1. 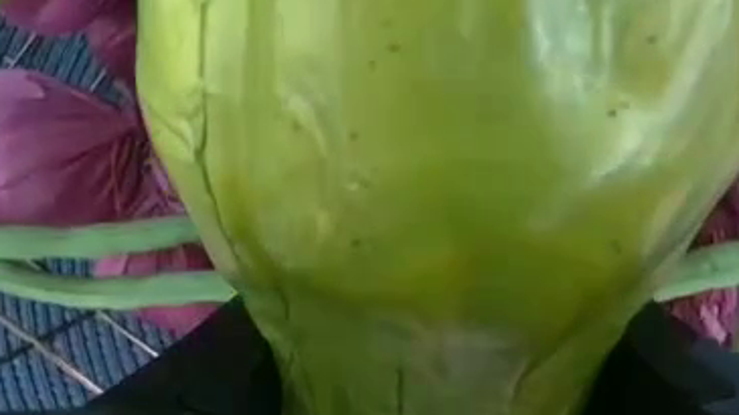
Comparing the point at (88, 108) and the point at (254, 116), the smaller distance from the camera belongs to the point at (254, 116).
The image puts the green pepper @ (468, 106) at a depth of 5.9 cm.
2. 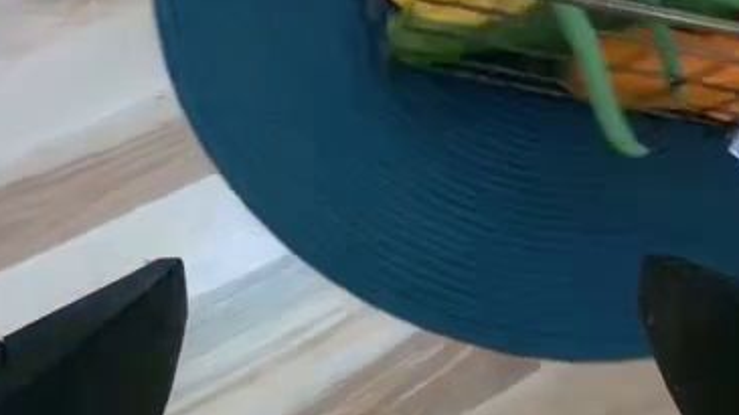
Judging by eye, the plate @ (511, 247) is 27.9 cm from the camera.
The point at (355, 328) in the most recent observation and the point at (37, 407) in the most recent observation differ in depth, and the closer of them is the point at (37, 407) in the most recent observation.
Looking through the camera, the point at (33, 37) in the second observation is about 28.0 cm away.
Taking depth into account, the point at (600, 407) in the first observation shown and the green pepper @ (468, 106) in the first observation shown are 4.4 cm apart.
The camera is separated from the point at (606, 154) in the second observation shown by 29.5 cm.
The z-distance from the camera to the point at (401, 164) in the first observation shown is 6.1 cm.
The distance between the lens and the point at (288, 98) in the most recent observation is 28.4 cm.
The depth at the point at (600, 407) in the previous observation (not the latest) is 8.1 cm.
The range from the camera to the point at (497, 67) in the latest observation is 29.2 cm.
